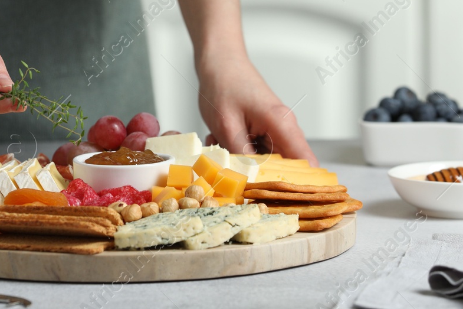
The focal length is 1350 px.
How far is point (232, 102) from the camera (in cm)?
118.7
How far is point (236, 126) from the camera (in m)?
1.179
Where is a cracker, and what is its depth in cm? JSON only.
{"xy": [48, 224], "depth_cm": 87.8}
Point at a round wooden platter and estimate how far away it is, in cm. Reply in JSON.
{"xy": [124, 259], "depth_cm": 86.2}
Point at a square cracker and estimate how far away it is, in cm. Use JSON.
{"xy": [45, 244], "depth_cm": 87.8}
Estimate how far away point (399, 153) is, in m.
1.264
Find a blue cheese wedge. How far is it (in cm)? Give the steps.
Location: (163, 228)
Edge pixels: (115, 241), (222, 214)
Span in the image = √((222 - 115)² + (241 - 214)²) = 110 px
Actual span ≈ 7.1 cm
Depth = focal length · actual span / span in the image = 1350 · 7.1 / 110 = 87.1 cm
